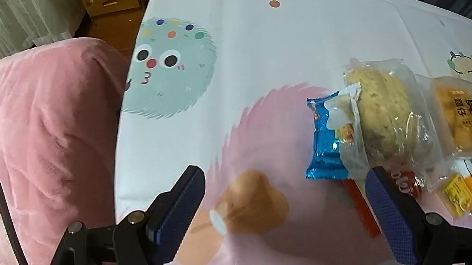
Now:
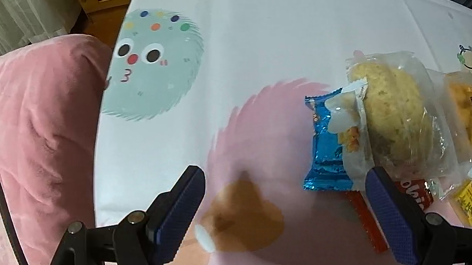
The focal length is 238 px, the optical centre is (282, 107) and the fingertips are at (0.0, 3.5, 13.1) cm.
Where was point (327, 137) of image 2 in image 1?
[326, 133]
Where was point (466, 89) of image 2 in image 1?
[451, 92]
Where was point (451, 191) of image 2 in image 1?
[439, 184]
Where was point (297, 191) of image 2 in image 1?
[300, 180]
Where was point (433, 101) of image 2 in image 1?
[420, 103]
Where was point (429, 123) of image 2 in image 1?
[415, 121]
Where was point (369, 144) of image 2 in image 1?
[362, 138]
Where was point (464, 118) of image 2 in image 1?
[448, 118]
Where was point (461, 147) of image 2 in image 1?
[445, 143]
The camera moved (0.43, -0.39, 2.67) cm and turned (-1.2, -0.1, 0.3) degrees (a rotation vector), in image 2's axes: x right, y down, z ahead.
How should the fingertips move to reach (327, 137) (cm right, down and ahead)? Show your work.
Match in image 1: (326, 133)
Lens distortion: small
Without the rotation = (326, 133) rotated by (1.2, 0.1, -0.3) degrees = (326, 128)
Disparity in y = 128 - 137 = -9 px, too small to triangulate
Depth by eye: about 15.4 cm
Right of the camera = (x - centre x) * depth / focal length = (327 - 282) * 15.4 / 238 = 2.9 cm
Down from the camera = (y - centre y) * depth / focal length = (137 - 107) * 15.4 / 238 = 1.9 cm
Offset = (right, down, depth) - fingertips = (2.9, 1.9, 15.4) - (0.0, 3.5, 13.1) = (2.9, -1.6, 2.3) cm
Would the fingertips close on that exact spot? no
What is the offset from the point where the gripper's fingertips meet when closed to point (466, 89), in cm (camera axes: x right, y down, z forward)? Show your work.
Match in image 1: (451, 92)
Lens distortion: too large to triangulate
Depth by eye: about 15.9 cm
Right of the camera: about 15.7 cm
Down from the camera: about -1.5 cm
Offset = (right, down, depth) - fingertips = (15.7, -1.5, 15.9) - (0.0, 3.5, 13.1) = (15.7, -5.0, 2.8) cm
Would the fingertips close on that exact spot? no
